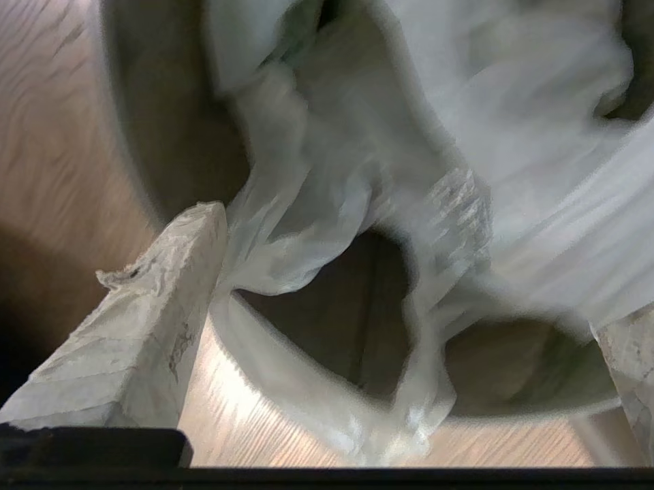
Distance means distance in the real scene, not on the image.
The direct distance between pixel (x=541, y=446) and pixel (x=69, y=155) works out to 58.3 centimetres.
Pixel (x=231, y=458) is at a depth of 54.5 centimetres.
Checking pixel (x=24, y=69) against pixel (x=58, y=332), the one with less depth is pixel (x=24, y=69).
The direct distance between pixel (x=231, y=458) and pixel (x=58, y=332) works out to 24.9 centimetres.
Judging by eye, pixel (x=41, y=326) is 51.8 centimetres from the camera.
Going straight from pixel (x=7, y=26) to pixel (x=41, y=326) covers 30.8 centimetres.
